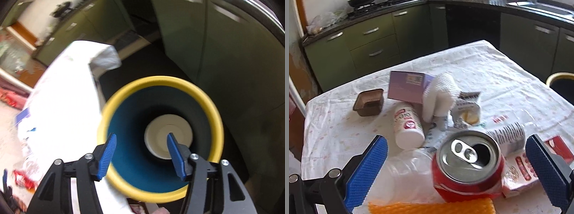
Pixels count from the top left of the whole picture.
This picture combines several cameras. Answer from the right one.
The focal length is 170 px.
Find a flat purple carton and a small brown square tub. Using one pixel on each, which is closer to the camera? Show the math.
Flat purple carton: at (407, 85), depth: about 29.8 cm
Small brown square tub: at (368, 101), depth: about 37.4 cm
Comparison: 29.8 < 37.4
Closer: flat purple carton
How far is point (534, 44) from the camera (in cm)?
86.5
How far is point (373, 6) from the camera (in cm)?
139.2
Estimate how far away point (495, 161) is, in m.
0.129
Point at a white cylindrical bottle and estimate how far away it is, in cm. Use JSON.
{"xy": [408, 125], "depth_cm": 25.1}
